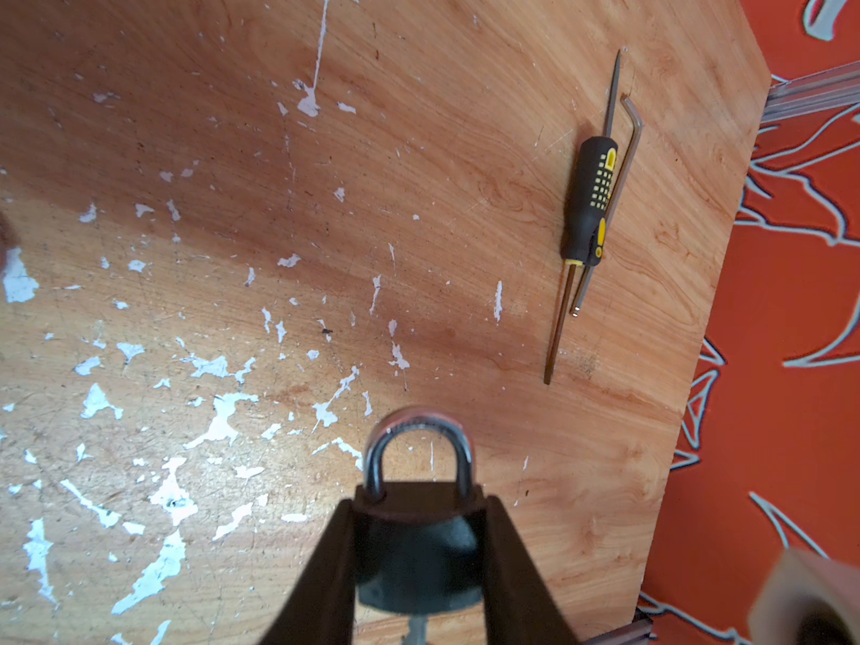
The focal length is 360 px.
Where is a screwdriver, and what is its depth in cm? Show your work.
Pixel: (598, 151)
Endpoints: (566, 214), (605, 220)
Apparent size = sqrt((605 - 566)**2 + (220 - 214)**2) = 39 px
True size ~ 3.2 cm
Distance = focal length * true size / apparent size = 360 * 3.2 / 39 = 29.5 cm
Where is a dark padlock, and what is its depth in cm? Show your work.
Pixel: (419, 520)
Endpoints: (353, 511), (482, 511)
Apparent size = 482 - 353 = 129 px
True size ~ 2.9 cm
Distance = focal length * true size / apparent size = 360 * 2.9 / 129 = 8.1 cm
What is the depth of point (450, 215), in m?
0.243
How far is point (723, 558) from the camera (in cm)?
47.2
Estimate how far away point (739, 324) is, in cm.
52.2
